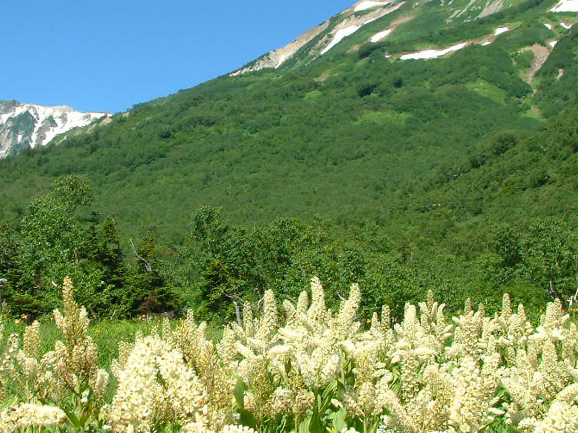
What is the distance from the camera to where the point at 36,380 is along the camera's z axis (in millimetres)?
4428

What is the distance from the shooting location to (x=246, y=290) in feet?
102

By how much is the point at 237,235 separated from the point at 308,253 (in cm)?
962

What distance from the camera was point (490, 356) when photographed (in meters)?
5.70

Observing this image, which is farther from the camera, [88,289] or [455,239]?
[455,239]

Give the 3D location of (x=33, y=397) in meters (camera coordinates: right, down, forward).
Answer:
(-1.73, 1.23, 4.29)

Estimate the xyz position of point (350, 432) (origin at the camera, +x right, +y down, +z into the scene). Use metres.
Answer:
(0.38, 1.37, 4.21)

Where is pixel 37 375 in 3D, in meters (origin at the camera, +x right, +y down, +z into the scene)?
(-1.74, 1.10, 4.39)

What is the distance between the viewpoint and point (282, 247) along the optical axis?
2959 centimetres

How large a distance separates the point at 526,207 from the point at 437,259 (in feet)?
87.5

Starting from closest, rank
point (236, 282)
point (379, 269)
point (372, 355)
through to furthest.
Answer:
point (372, 355) < point (379, 269) < point (236, 282)

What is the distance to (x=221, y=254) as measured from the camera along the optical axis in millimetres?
34723

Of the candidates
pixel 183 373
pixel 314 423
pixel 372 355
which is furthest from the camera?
pixel 372 355

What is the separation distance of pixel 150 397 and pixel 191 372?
312mm

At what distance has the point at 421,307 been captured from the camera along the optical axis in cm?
773

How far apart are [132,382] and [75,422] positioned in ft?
5.61

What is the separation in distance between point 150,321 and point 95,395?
56.2ft

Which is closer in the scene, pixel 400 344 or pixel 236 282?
pixel 400 344

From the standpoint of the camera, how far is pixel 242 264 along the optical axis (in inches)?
1205

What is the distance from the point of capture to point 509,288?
73.9 feet

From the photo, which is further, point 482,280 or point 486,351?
point 482,280

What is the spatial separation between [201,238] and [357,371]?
103ft

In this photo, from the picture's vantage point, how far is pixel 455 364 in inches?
222
